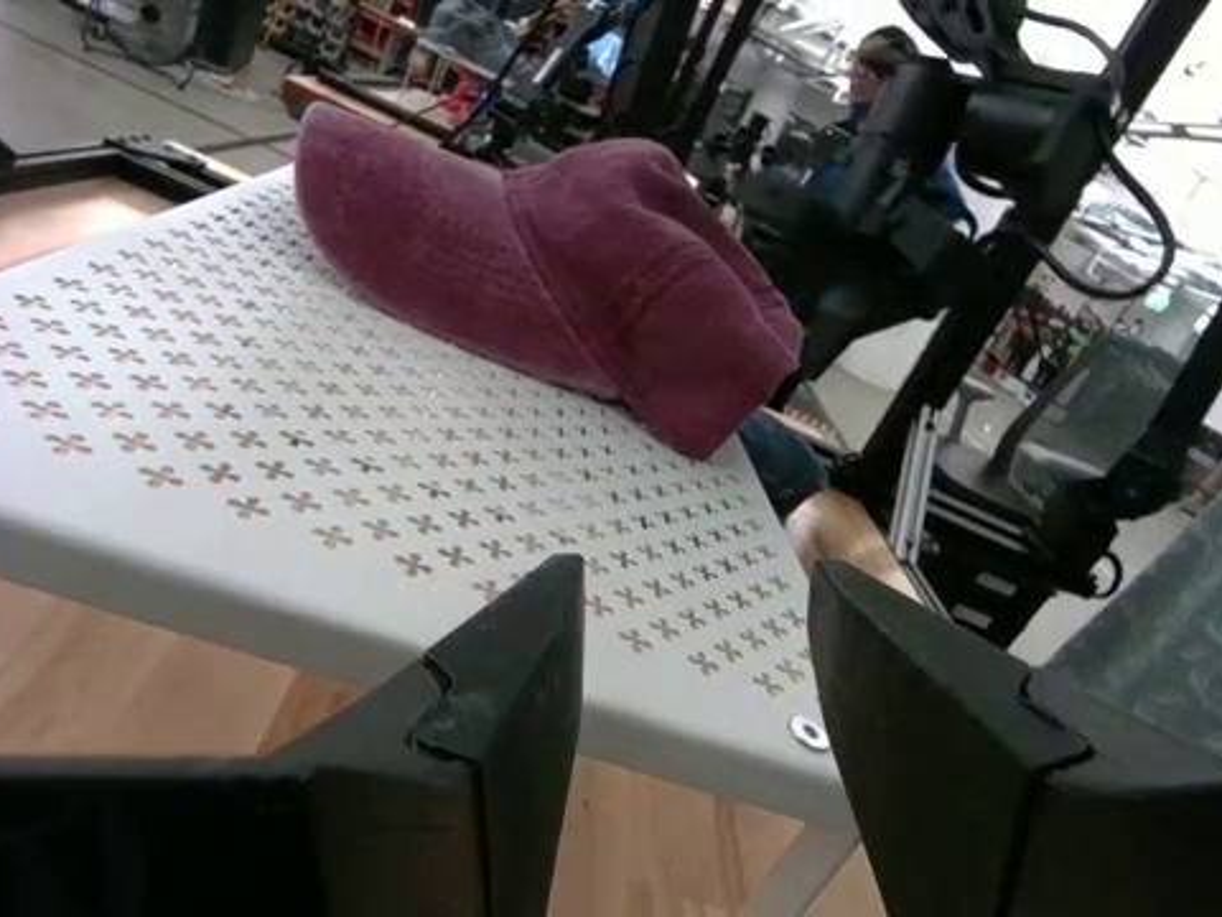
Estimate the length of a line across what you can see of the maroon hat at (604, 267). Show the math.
Actual span ≈ 18.8 cm
Endpoints: (303, 126), (796, 358)
Span in the image = √((796 − 303)² + (358 − 126)²) = 545 px
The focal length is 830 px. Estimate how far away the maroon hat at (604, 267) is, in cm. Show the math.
Distance = focal length × actual span ÷ span in the image = 830 × 18.8 ÷ 545 = 28.6 cm
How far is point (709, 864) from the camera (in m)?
0.304
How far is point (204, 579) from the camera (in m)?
0.139
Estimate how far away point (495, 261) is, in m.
0.287
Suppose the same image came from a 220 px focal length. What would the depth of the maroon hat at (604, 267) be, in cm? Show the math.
Distance = focal length × actual span ÷ span in the image = 220 × 18.8 ÷ 545 = 7.6 cm
